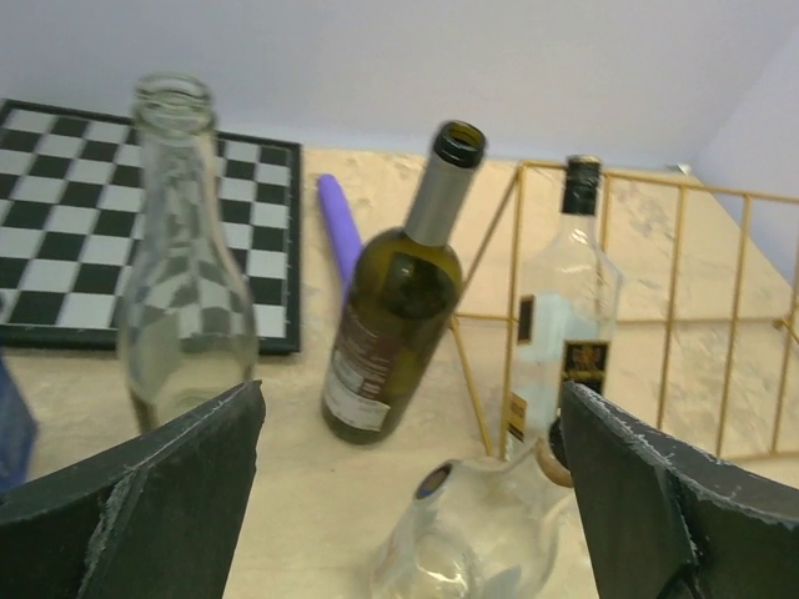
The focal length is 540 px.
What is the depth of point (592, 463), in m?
0.119
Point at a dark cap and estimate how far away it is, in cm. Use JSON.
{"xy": [584, 165], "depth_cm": 42.3}
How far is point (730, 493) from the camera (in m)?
0.074
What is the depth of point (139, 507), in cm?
8.3
